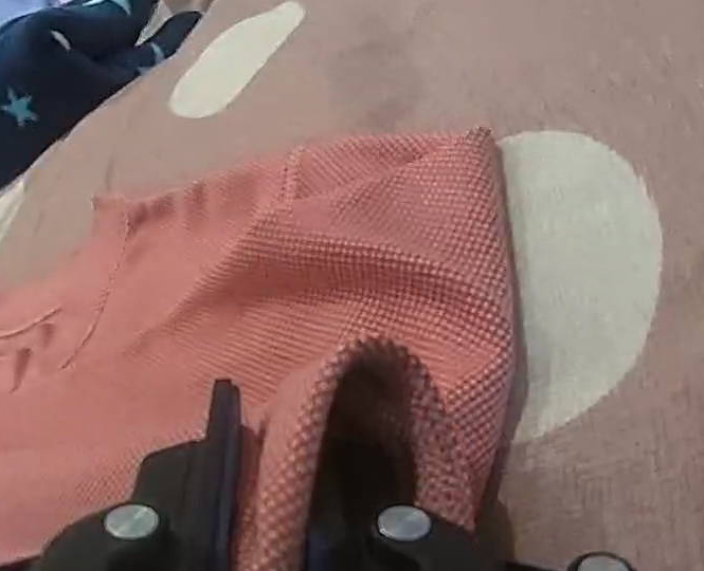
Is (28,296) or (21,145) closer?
(28,296)

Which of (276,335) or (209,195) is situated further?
(209,195)

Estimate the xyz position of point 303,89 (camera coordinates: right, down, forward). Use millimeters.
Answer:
(-16, -66, 209)

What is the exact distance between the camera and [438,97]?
17.1 centimetres

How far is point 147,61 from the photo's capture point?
1.344 ft

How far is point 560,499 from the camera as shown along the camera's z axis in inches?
4.02

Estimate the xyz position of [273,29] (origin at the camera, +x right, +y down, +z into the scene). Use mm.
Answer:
(-31, -106, 252)

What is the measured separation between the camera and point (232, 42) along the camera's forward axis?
268 millimetres

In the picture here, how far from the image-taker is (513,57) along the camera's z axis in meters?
0.164

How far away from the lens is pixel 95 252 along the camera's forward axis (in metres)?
0.226

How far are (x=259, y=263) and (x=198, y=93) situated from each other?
0.437 ft

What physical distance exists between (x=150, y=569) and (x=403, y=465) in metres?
0.041

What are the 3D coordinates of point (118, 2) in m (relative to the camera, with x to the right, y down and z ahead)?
(-0.166, -0.204, 0.413)

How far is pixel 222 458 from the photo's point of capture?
0.098 m

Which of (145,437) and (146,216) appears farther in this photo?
(146,216)

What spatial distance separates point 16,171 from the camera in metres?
0.390

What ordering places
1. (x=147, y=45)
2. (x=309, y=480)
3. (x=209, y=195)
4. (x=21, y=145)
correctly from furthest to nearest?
(x=147, y=45) > (x=21, y=145) > (x=209, y=195) > (x=309, y=480)

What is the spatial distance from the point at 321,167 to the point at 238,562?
0.358ft

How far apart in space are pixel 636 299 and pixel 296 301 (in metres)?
0.074

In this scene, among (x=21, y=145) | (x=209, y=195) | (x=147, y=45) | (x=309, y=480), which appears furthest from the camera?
(x=147, y=45)

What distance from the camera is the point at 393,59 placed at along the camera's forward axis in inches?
7.54

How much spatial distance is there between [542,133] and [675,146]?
0.110 feet

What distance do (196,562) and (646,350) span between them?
81 millimetres
